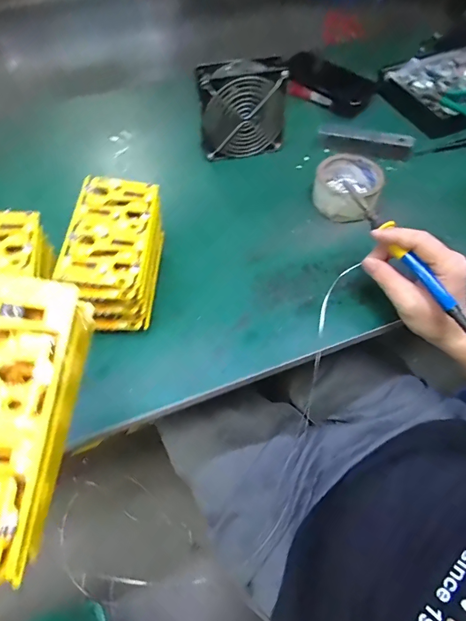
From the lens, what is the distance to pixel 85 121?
1508mm

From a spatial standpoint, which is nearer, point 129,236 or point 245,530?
point 129,236

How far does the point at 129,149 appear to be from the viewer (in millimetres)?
1551

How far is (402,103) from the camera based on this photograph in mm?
632

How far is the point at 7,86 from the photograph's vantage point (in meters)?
1.84

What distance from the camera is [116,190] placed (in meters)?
0.41

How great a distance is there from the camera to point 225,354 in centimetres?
42.0

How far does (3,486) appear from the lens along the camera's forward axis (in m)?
0.18

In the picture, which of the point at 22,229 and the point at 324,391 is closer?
the point at 22,229

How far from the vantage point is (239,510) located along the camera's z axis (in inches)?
19.19

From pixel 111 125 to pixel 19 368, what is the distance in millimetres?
1568

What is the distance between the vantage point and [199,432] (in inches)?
20.58

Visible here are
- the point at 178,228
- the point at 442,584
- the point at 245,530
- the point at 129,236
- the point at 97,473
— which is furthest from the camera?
the point at 178,228

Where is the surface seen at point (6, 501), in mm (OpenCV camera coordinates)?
(-106, 90, 175)

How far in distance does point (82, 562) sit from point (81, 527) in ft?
0.25

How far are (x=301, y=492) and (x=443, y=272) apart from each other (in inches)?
12.39

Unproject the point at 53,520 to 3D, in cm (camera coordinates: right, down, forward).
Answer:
(-47.5, 55.4, 98.5)

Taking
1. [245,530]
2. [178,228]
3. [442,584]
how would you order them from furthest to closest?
1. [178,228]
2. [245,530]
3. [442,584]

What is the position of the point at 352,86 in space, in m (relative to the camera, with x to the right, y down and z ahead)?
(0.213, -0.399, 0.665)

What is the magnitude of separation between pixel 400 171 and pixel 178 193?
4.130 ft

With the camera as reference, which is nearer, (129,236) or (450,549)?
(450,549)

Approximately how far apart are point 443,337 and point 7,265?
1.453 feet

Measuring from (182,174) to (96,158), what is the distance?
1.163ft
